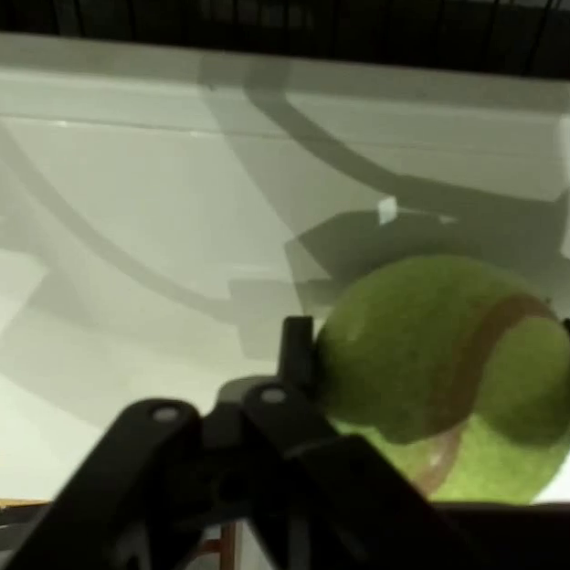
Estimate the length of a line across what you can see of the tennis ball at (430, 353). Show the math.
Real size ≈ 6.0 cm
Edges: (346, 288), (565, 458)
Size in the image = √((565 - 346)² + (458 - 288)²) = 277 px
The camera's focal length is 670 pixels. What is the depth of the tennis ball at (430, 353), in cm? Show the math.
Distance = focal length · real size / size in the image = 670 · 6.0 / 277 = 14.5 cm
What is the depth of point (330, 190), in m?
0.16
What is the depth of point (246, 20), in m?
0.29
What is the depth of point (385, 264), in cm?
17.6
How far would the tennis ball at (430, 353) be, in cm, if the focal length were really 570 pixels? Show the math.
Distance = focal length · real size / size in the image = 570 · 6.0 / 277 = 12.3 cm
